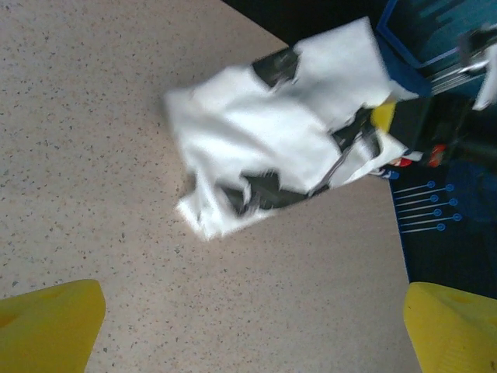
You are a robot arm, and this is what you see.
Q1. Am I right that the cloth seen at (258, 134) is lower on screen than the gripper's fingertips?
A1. no

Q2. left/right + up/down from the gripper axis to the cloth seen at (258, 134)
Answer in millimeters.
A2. right: 5 mm / down: 33 mm

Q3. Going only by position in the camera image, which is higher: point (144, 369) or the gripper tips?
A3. the gripper tips

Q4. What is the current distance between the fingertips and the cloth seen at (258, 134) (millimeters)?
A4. 274 mm

